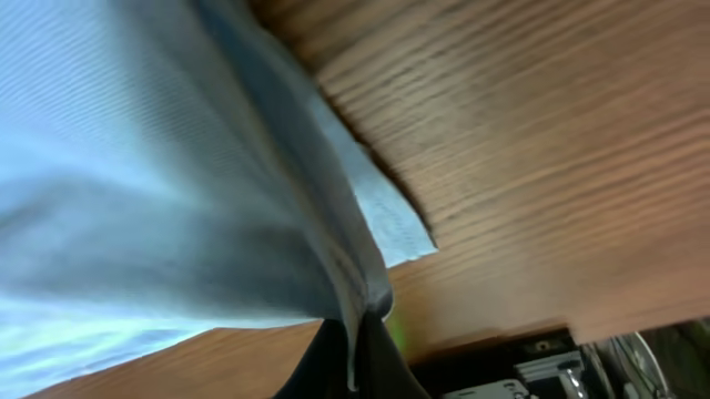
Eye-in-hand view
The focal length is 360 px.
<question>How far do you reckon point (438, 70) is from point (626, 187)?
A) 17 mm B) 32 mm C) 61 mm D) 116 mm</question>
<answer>D)</answer>
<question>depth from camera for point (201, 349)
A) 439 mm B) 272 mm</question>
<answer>B)</answer>
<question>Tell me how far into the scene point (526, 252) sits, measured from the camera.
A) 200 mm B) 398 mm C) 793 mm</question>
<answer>A)</answer>
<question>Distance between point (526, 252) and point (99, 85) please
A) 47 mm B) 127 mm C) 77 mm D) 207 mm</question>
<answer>D)</answer>
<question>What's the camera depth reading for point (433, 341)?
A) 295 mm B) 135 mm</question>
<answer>A)</answer>
